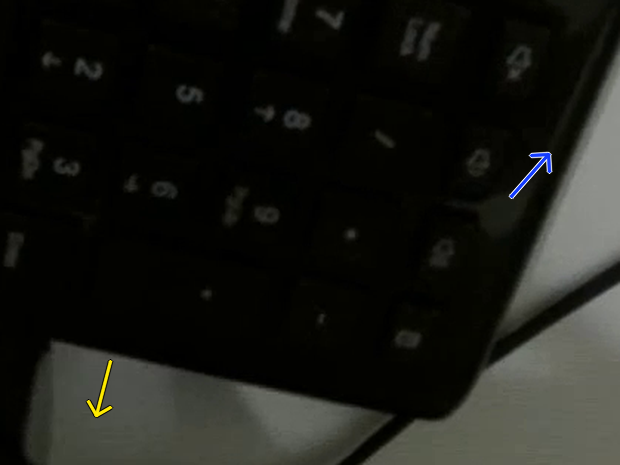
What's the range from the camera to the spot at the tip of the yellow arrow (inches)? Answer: 9.6in
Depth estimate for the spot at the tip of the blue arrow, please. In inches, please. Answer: 8.2in
